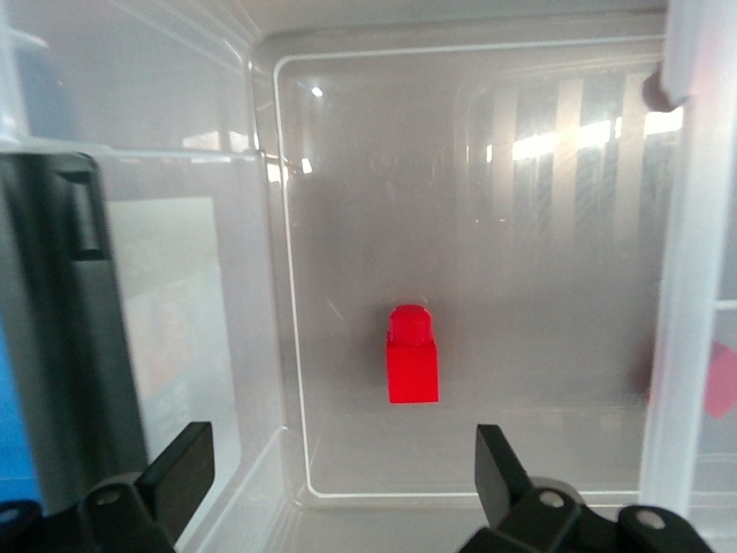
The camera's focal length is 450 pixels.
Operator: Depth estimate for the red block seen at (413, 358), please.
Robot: 26.6 centimetres, roughly.
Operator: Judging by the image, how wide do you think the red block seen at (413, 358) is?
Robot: roughly 3.1 centimetres
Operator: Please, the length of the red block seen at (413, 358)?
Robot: Around 6.0 centimetres, longest side.
